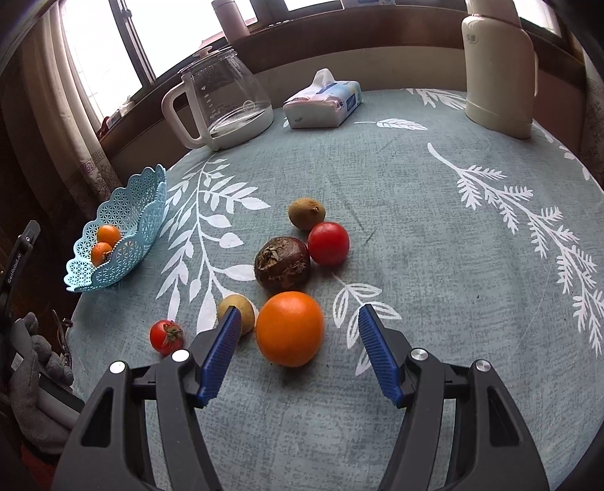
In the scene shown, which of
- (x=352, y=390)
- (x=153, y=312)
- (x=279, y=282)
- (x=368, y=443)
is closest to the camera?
(x=368, y=443)

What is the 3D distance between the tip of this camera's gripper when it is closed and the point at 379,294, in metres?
0.05

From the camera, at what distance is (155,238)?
25.0cm

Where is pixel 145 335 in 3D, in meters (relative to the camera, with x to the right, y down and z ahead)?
(-0.139, 0.077, 0.165)

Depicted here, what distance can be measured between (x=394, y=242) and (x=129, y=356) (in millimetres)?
245

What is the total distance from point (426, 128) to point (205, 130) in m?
0.37

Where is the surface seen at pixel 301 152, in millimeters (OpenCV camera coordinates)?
(1, -122, 272)

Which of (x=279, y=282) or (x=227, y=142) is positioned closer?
(x=279, y=282)

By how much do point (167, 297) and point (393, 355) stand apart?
0.644 ft

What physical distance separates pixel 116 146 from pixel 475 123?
1.17m

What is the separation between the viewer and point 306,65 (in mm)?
442

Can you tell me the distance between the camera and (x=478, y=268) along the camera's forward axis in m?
0.12

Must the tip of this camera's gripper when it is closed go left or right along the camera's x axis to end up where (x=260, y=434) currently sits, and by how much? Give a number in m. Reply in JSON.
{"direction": "left", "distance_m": 0.023}

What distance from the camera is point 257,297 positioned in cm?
16.4

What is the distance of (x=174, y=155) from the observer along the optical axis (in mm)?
698

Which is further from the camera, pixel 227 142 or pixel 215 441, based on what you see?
pixel 227 142

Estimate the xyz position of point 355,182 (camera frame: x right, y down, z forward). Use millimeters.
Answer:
(52, -64, 211)

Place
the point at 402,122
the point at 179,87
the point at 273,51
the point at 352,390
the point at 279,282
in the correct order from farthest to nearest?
the point at 273,51 → the point at 179,87 → the point at 402,122 → the point at 279,282 → the point at 352,390

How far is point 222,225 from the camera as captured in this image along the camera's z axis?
23.1 centimetres

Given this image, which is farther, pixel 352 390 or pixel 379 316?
pixel 379 316

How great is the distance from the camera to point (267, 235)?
0.659 feet

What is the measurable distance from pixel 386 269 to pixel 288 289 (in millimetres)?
67

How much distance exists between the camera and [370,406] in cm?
9.6

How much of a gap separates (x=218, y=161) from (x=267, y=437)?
0.38 meters

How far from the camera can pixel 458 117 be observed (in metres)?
0.26

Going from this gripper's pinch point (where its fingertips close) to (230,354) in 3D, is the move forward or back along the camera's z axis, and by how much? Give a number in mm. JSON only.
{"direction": "back", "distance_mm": 33}

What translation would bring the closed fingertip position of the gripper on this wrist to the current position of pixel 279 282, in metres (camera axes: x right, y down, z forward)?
(-0.014, -0.015, 0.019)
